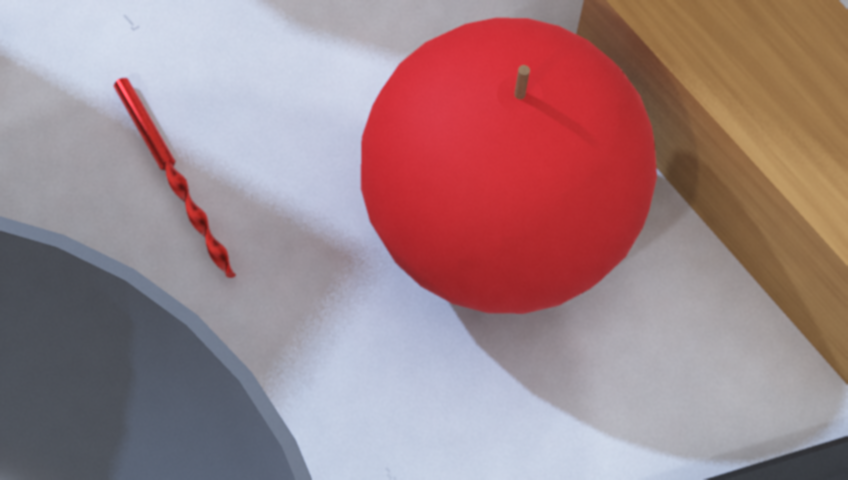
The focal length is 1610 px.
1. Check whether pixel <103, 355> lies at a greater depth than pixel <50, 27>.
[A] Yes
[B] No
[B]
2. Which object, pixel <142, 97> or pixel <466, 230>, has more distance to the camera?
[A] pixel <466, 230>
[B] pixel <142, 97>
[B]
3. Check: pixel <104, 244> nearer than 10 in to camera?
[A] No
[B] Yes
[A]
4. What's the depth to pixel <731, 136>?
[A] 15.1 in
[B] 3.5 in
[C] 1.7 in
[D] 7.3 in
[A]
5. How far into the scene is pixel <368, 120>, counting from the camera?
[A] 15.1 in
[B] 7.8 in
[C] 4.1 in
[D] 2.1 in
[A]
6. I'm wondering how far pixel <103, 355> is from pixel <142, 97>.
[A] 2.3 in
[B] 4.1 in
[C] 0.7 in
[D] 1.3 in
[B]
